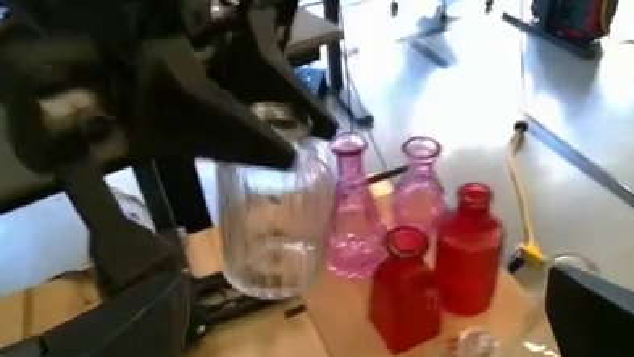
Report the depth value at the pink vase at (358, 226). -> 515 millimeters
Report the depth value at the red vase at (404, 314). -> 445 millimeters
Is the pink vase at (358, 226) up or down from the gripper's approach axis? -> down
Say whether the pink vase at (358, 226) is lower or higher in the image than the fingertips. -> higher
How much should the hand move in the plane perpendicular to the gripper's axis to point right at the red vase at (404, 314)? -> 60 millimeters right and 190 millimeters down
